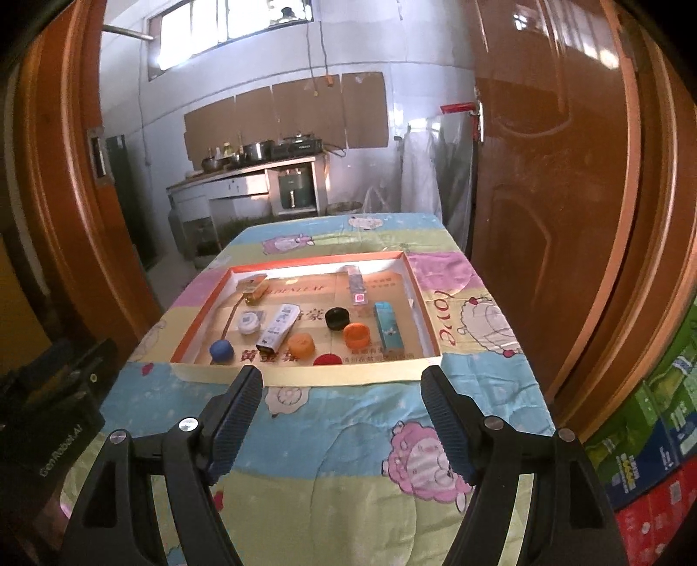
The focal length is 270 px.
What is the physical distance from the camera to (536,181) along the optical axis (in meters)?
0.521

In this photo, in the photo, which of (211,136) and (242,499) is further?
(211,136)

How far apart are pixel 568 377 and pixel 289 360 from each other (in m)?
0.633

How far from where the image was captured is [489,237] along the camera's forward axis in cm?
93.2

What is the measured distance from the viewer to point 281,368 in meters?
0.247

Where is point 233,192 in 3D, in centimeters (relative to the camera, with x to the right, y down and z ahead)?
(-77.7, -74.3, 167.8)

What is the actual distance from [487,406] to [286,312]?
0.857 ft

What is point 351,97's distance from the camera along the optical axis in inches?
65.79

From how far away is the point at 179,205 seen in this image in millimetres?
1753

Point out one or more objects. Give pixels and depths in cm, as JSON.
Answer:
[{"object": "shallow box", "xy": [305, 375], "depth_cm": 25.2}]

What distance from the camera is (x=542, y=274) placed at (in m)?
0.558

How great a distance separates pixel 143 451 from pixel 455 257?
506mm

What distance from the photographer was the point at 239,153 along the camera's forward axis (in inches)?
64.26

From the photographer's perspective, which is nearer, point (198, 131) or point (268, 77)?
point (268, 77)

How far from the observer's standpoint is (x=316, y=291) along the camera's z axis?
405 millimetres

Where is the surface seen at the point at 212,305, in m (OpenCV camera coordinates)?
(-0.198, 0.011, 0.373)

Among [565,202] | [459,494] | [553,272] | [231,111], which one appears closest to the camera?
[459,494]

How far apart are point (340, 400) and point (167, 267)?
2628mm
